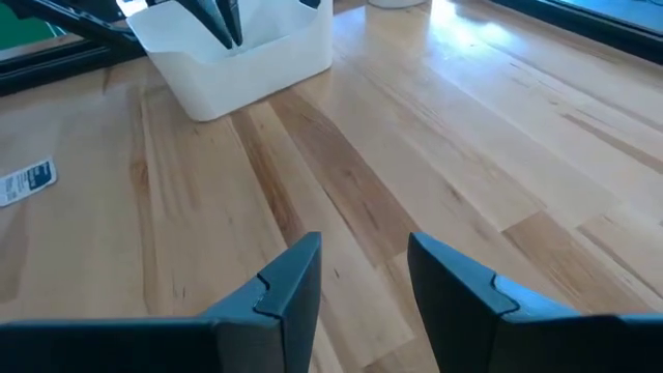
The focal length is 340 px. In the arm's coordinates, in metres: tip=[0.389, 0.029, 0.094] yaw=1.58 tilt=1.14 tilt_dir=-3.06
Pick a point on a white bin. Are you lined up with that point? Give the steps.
White bin: at (220, 78)
Where the gripper would land if it went straight down: (388, 355)
Gap right in the picture ≈ -0.142 m
Gap up in the picture ≈ 0.258 m
Picture right, in the arm's axes = (cos(yaw), sin(yaw)) = (cos(1.58), sin(1.58)) = (-0.009, 1.000)
Picture up, in the arm's axes = (-sin(yaw), cos(yaw)) = (-1.000, -0.009)
Move = gap right × picture right + gap up × picture up = -0.142 × (-0.009, 1.000) + 0.258 × (-1.000, -0.009) = (-0.257, -0.144) m
Goal = tip + move = (0.389, 0.029) + (-0.257, -0.144) = (0.132, -0.115) m
Distance to move = √((-0.257)² + (-0.144)²) = 0.295 m
Lined up (within 0.02 m)? 0.295 ≥ 0.02, so no
